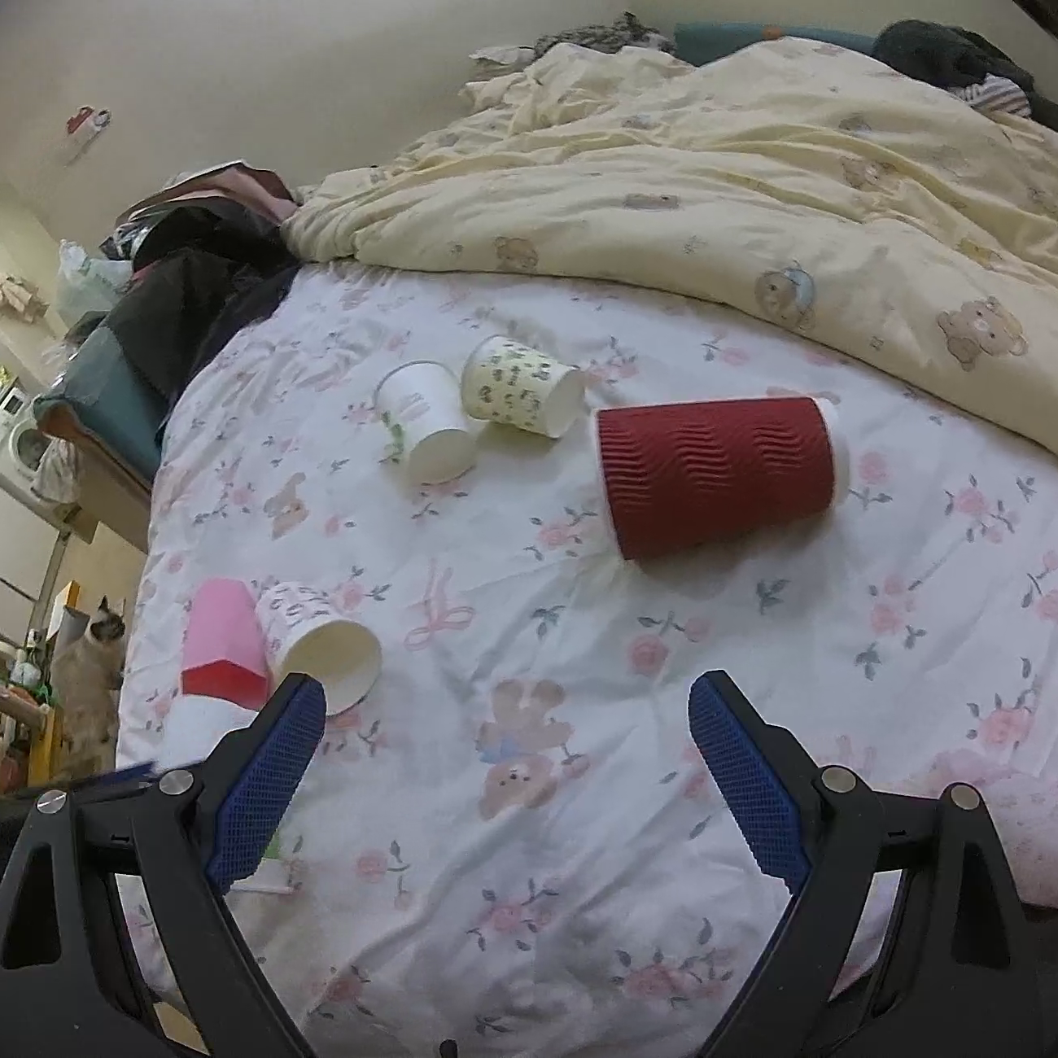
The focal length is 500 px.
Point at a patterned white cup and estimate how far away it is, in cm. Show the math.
Location: (515, 383)
Edge pixels: (463, 370), (583, 401)
Apparent span = sqrt((583 - 463)^2 + (401 - 370)^2) = 124 px
Actual span ≈ 9.1 cm
Depth = focal length * actual span / apparent span = 500 * 9.1 / 124 = 36.7 cm
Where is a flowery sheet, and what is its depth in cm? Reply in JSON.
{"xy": [515, 850], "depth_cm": 21.2}
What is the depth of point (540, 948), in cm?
17.7
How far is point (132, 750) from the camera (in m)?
0.318
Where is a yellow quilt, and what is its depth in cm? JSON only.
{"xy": [800, 185], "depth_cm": 34.3}
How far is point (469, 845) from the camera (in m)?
0.220
